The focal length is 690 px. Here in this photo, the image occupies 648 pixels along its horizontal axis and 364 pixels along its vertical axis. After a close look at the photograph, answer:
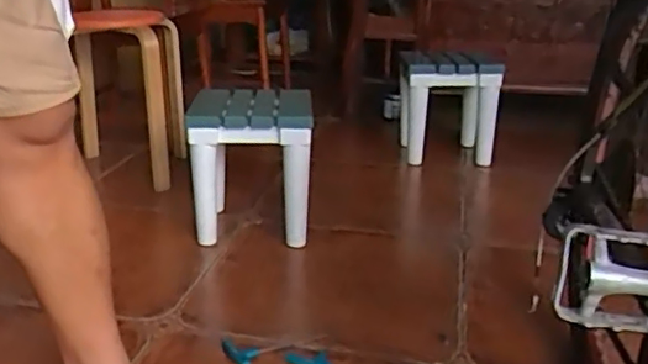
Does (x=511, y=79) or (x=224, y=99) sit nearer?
(x=224, y=99)

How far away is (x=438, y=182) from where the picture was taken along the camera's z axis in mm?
1911

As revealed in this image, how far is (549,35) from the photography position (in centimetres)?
244.6

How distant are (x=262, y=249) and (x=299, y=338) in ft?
1.232

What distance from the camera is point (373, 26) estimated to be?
2.378m

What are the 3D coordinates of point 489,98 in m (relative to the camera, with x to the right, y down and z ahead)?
(0.466, -0.239, 2.026)

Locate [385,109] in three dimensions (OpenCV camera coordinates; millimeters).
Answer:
(209, -251, 2416)

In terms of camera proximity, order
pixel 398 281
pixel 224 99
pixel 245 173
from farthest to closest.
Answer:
pixel 245 173 > pixel 224 99 > pixel 398 281

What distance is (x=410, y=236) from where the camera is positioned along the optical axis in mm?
1542

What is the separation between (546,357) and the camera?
115.5 cm

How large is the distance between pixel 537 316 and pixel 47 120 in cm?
86.3

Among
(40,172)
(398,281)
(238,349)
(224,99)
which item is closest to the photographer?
(40,172)

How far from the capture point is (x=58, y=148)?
68.6 centimetres

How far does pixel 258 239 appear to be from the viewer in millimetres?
1510

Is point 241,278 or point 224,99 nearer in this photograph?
point 241,278

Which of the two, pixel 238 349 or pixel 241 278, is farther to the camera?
pixel 241 278

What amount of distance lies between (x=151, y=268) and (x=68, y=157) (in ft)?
2.196

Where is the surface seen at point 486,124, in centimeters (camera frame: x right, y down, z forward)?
(47.4, -17.1, 209.7)

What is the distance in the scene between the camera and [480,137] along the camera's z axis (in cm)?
213.1

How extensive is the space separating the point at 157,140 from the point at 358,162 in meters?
0.582

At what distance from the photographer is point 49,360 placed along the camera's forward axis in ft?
3.328

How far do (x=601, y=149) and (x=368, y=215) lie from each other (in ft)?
2.375

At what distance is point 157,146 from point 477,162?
37.30 inches
